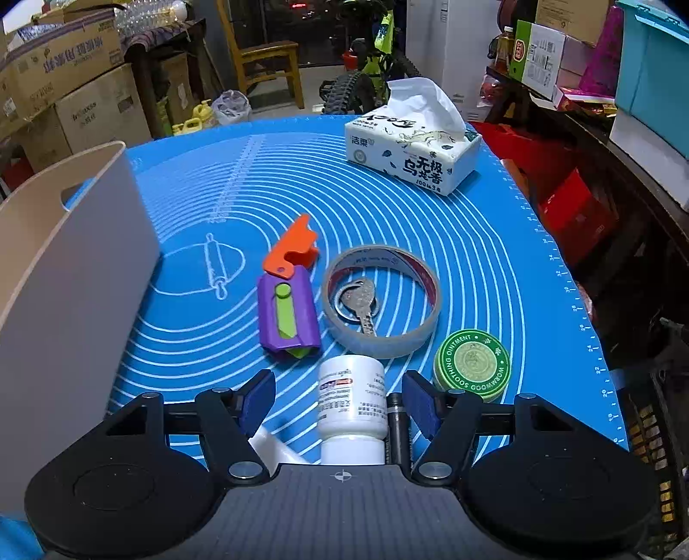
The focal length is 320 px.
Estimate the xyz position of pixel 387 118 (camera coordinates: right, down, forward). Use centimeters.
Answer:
(5.0, -20.8, 31.8)

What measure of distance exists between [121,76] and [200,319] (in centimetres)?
109.9

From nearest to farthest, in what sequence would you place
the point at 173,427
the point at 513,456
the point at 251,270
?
the point at 513,456, the point at 173,427, the point at 251,270

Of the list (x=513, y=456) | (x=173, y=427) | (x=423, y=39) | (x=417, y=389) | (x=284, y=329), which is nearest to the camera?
(x=513, y=456)

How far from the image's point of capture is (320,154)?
377 mm

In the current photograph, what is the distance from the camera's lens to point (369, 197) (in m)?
0.315

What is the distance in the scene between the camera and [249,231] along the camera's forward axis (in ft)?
0.956

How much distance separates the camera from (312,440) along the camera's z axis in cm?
17.5

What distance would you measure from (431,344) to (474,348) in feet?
0.110

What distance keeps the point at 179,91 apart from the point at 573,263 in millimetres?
1709

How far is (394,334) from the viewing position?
217mm

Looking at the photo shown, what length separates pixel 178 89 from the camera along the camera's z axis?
1125 mm

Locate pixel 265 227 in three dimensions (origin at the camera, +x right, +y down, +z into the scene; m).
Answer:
(-0.073, -0.072, 0.293)

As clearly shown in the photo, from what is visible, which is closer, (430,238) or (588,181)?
(430,238)

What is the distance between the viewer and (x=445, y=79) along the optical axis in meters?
1.046

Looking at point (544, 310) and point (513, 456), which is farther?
point (544, 310)

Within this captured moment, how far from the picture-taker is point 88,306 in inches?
6.31

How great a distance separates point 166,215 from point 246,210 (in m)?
0.104

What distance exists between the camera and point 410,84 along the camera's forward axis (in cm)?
31.5

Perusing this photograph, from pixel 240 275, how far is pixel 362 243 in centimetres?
10.7

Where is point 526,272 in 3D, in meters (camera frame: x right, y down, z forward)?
(0.159, -0.027, 0.247)

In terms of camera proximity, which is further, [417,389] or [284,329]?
[284,329]

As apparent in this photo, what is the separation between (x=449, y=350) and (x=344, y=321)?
0.076m
